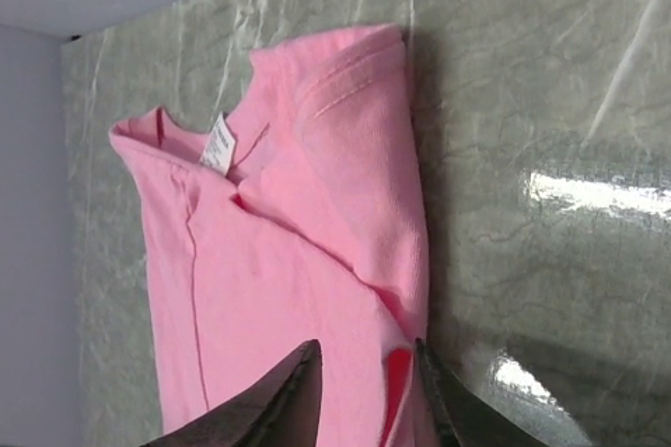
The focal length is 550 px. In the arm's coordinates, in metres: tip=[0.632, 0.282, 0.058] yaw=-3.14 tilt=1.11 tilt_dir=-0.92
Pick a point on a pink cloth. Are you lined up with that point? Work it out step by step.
Pink cloth: at (282, 252)
Where the gripper would land if lowered straight down: (449, 340)
Gap right in the image: about -0.083 m
Gap up in the image: about 0.025 m
Image right, in the arm's axes = (cos(yaw), sin(yaw)) = (cos(-3.14), sin(-3.14)) = (-1.000, -0.002)
Image up, in the arm's axes = (-sin(yaw), cos(yaw)) = (0.002, -1.000)
Move = gap right * image right + gap up * image up = -0.083 * (-1.000, -0.002) + 0.025 * (0.002, -1.000) = (0.083, -0.025) m
Target = tip + move = (0.632, 0.282) + (0.083, -0.025) = (0.715, 0.257) m
Distance to move = sqrt(0.083^2 + (-0.025)^2) = 0.087 m
Lined up (within 0.02 m)? 0.087 >= 0.02, so no
